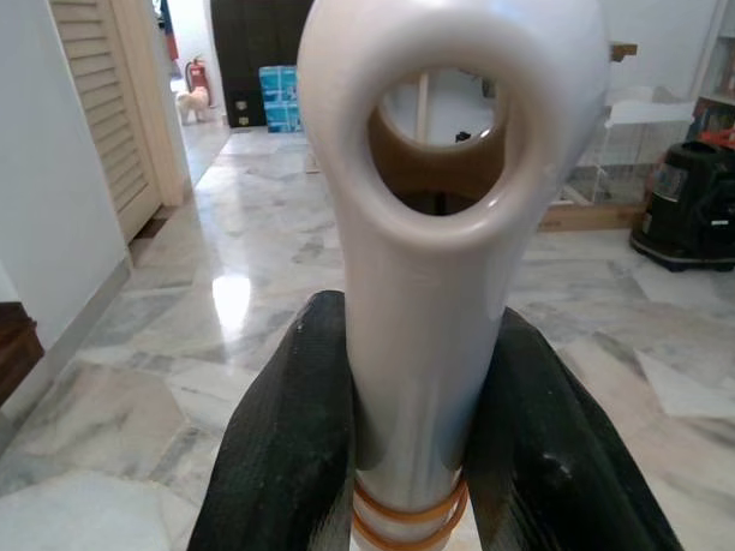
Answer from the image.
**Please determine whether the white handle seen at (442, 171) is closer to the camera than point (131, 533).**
Yes.

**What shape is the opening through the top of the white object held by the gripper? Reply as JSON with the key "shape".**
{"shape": "round"}

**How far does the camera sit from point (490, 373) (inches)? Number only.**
2.9

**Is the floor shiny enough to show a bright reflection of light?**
Yes, a bright glare spot

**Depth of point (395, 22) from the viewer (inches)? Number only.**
2.1

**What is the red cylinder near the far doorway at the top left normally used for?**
Putting out fires

